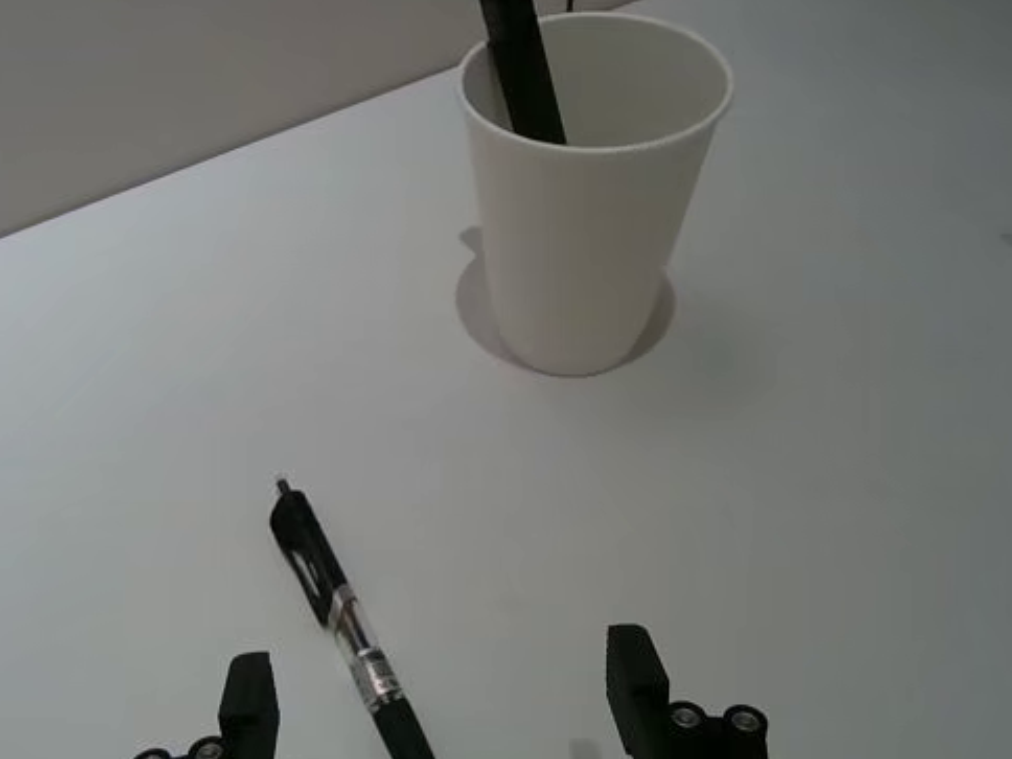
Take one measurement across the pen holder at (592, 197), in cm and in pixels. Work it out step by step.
Actual size ≈ 12.4 cm
Opposite edges: (503, 336), (621, 16)
Apparent size = √((621 − 503)² + (336 − 16)²) = 341 px
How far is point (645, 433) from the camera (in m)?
0.311
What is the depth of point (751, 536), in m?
0.282
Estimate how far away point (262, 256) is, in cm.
39.0
